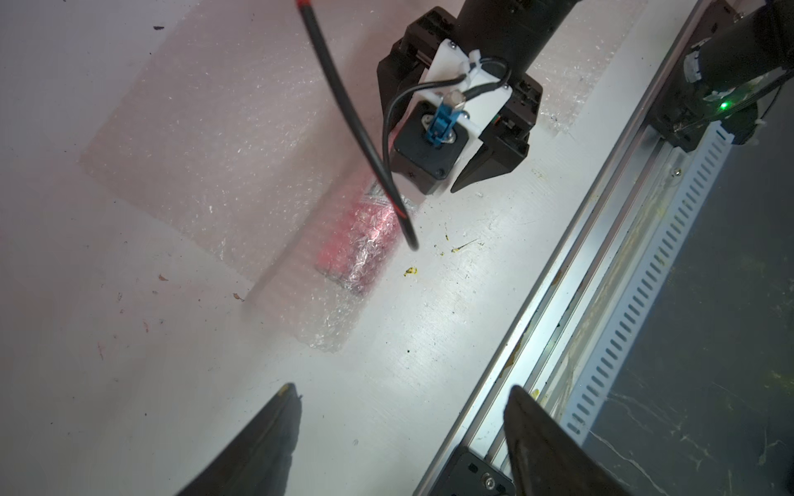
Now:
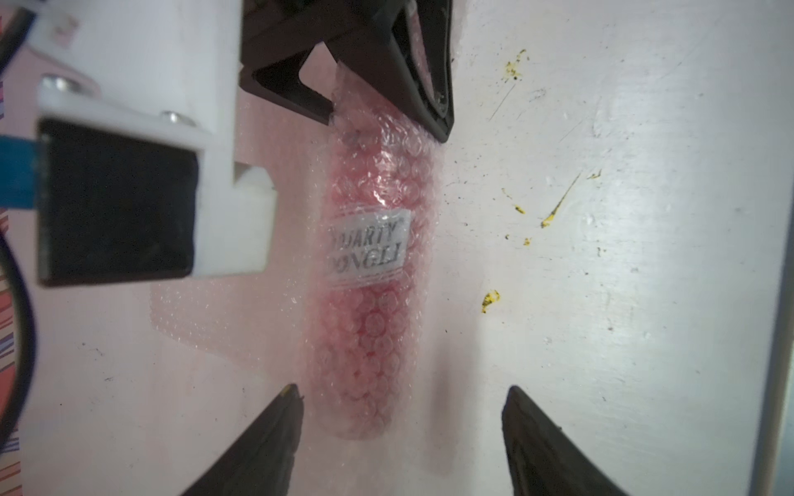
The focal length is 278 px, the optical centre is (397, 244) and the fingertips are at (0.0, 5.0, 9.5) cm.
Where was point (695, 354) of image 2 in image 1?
[476, 338]
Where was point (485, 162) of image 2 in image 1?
[445, 205]
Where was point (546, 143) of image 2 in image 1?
[472, 217]
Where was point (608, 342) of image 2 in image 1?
[449, 318]
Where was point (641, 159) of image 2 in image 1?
[498, 249]
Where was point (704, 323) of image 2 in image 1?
[485, 327]
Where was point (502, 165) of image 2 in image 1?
[450, 212]
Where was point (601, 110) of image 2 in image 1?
[496, 220]
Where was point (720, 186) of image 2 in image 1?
[514, 276]
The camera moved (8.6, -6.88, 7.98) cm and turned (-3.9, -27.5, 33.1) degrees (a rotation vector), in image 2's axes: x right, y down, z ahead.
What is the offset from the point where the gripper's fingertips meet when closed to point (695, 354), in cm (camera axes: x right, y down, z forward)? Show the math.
Same point in image 1: (476, 338)
Lens distortion: small
Corrected for the turn = (476, 338) rotated by (3.9, 27.5, -33.1) degrees = (702, 223)
Shift in y = 223 - 354 = -131 px
Pixels from centre = 223 - 244 = -21 px
Depth = (focal length * move down - pixels from centre * move ahead) / shift = (278 * (-6.88) - (-21) * 7.98) / (-131) = (-1912.64 - (-167.58)) / (-131) = -1745.06 / (-131) = 13.3 cm
Right of the camera: about 14.3 cm
Down from the camera: about 4.9 cm
From the fingertips = (right, down, depth) - fingertips = (14.3, 4.9, 13.3) - (0.0, 5.0, 9.5) = (14.3, -0.1, 3.8) cm
Would closing now pinch that exact spot? no
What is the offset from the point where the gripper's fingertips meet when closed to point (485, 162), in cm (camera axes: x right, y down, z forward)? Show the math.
Same point in image 1: (445, 205)
Lens distortion: small
Corrected for the turn = (445, 205) rotated by (3.9, 27.5, -33.1) degrees = (556, 108)
Shift in x = 556 - 485 = 71 px
Pixels from centre = 556 - 397 = 159 px
Depth = (focal length * move right - pixels from centre * move ahead) / shift = (278 * 8.6 - 159 * 7.98) / 71 = (2390.8 - 1268.82) / 71 = 1121.98 / 71 = 15.8 cm
Right of the camera: about 5.0 cm
Down from the camera: about -4.4 cm
From the fingertips = (right, down, depth) - fingertips = (5.0, -4.4, 15.8) - (0.0, 5.0, 9.5) = (5.0, -9.4, 6.3) cm
Would closing now pinch that exact spot? no
